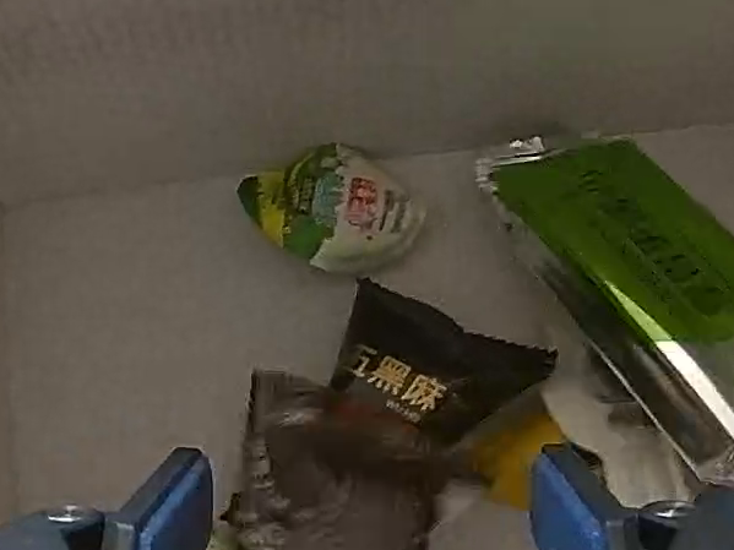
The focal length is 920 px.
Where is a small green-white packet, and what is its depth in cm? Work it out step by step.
Location: (338, 211)
Edge pixels: (286, 163), (389, 266)
Apparent size = √((389 - 286)² + (266 - 163)²) = 146 px
True size ≈ 4.1 cm
Depth = focal length · true size / apparent size = 920 · 4.1 / 146 = 25.8 cm
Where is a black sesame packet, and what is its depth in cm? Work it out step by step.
Location: (431, 376)
Edge pixels: (342, 341), (512, 406)
Apparent size = √((512 - 342)² + (406 - 341)²) = 182 px
True size ≈ 4.5 cm
Depth = focal length · true size / apparent size = 920 · 4.5 / 182 = 22.7 cm
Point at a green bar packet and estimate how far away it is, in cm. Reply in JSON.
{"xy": [651, 277], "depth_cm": 21.6}
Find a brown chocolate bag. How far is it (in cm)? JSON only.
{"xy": [322, 499], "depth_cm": 20.2}
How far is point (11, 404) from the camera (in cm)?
24.8
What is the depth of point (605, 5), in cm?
21.0
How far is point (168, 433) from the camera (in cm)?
24.8
